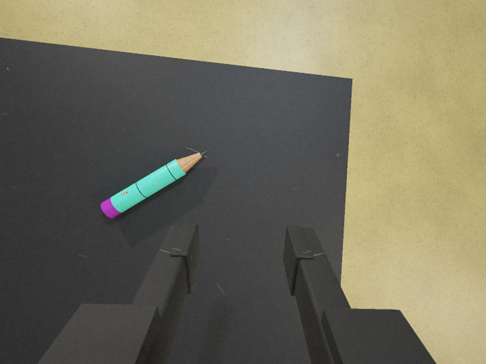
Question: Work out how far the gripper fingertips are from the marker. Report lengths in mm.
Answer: 139 mm

